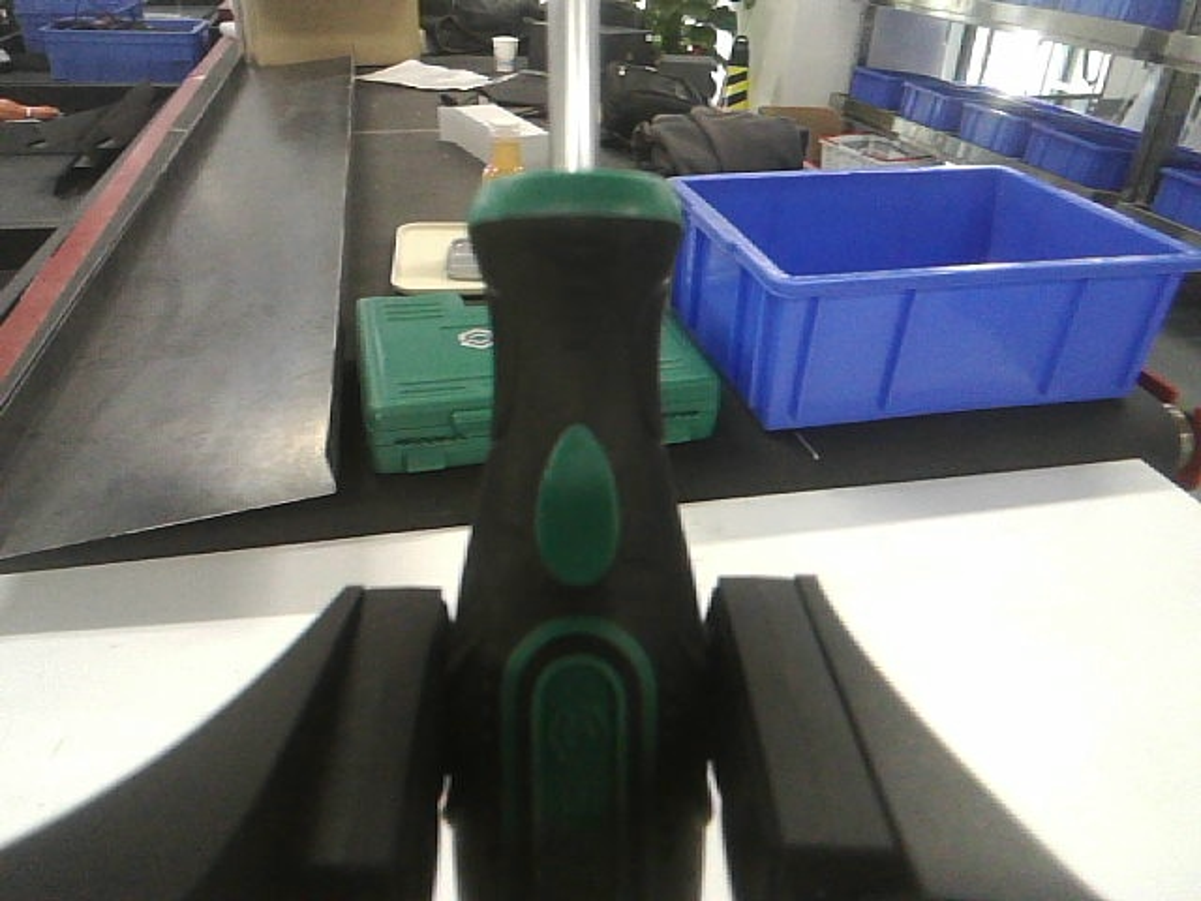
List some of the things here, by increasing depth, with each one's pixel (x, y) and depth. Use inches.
- blue plastic crate: [820, 297], 34.3 in
- green plastic case: [425, 363], 35.3 in
- beige plastic tray: [421, 248], 52.8 in
- white box: [470, 128], 71.0 in
- black backpack: [631, 94], 77.9 in
- blue plastic crate: [167, 49], 106.9 in

